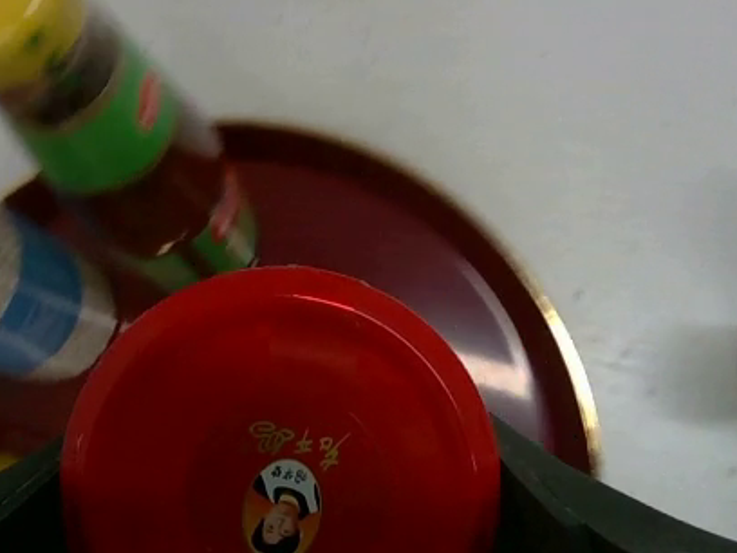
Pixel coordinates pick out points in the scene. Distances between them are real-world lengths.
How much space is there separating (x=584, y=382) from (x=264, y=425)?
0.668ft

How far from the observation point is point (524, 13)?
34.2 centimetres

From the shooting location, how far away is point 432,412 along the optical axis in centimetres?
10.2

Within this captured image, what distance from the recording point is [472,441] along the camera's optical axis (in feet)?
0.34

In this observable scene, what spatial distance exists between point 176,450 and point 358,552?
0.03 m

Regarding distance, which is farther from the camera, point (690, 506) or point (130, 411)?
point (690, 506)

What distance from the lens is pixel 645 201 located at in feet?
1.06

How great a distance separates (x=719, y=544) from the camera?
0.252 ft

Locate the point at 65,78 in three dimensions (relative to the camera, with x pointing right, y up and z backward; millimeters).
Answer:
(-62, 41, -144)

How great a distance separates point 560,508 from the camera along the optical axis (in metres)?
0.09

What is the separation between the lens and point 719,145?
32.8 cm

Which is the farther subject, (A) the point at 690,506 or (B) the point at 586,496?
(A) the point at 690,506

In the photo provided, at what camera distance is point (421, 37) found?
33.9cm

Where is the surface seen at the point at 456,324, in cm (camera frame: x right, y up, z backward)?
(3.7, -2.1, -30.6)

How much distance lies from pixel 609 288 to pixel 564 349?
0.159 feet

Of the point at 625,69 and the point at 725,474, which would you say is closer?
the point at 725,474

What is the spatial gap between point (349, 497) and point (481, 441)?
0.02 metres
